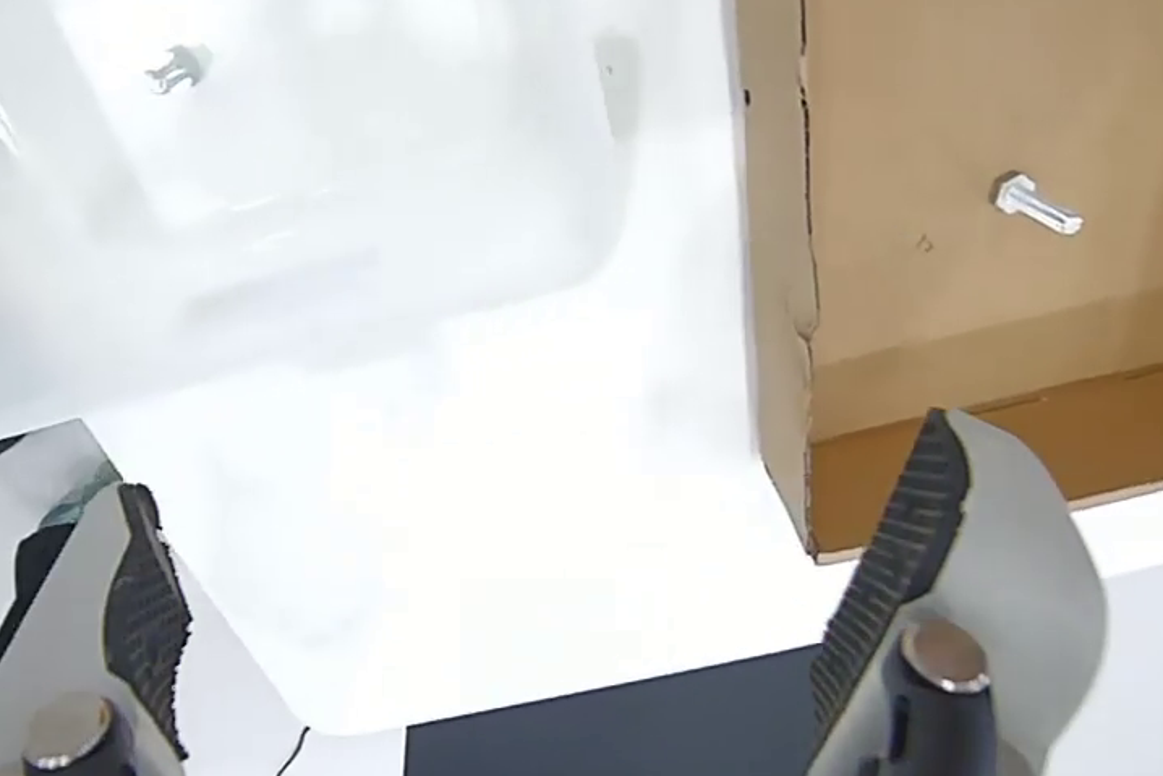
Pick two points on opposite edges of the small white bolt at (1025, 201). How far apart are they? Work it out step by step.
True size ≈ 3.4 cm
Opposite edges: (996, 182), (1074, 234)
Apparent size = √((1074 - 996)² + (234 - 182)²) = 94 px
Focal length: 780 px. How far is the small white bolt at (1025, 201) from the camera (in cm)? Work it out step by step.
Depth = focal length · true size / apparent size = 780 · 3.4 / 94 = 28.2 cm
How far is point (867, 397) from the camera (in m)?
0.338
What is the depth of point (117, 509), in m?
0.111
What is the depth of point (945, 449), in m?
0.104
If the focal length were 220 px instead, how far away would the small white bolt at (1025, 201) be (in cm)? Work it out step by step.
Depth = focal length · true size / apparent size = 220 · 3.4 / 94 = 8.0 cm
